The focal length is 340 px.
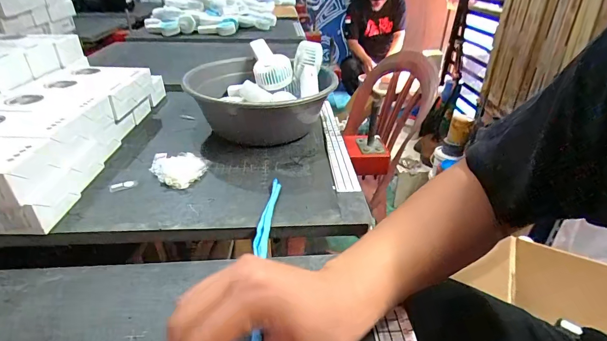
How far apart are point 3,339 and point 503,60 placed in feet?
4.651

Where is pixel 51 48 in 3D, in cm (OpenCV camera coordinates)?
(-43.7, -21.2, 58.6)

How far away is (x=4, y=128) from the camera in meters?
0.386

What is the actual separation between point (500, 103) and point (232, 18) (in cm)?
105.8

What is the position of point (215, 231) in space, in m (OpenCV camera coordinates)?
(-0.098, 0.067, 0.373)

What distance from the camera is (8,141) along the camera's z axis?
0.358 m

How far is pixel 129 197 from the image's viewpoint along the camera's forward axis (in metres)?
0.415

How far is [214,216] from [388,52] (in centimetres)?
227.3

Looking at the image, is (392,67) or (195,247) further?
(392,67)

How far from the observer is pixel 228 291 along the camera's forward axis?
19.4 centimetres

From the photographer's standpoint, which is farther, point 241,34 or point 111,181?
point 241,34

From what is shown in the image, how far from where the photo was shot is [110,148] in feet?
1.627

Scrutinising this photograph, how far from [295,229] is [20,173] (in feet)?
0.910

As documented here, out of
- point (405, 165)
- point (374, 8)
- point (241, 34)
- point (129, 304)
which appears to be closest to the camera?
point (129, 304)

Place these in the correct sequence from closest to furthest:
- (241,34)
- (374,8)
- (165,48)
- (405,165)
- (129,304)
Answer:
(129,304), (165,48), (241,34), (405,165), (374,8)

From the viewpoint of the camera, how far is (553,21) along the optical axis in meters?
0.987

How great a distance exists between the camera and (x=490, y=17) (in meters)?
1.644

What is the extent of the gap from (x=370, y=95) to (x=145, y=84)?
0.997 meters

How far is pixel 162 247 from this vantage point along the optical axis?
37.5 cm

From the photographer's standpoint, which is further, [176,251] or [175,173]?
[175,173]

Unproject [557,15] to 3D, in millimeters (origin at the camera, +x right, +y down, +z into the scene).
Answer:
(732, -446, 972)

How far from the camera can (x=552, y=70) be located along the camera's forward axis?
1.011 m

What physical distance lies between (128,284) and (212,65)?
1.382 feet
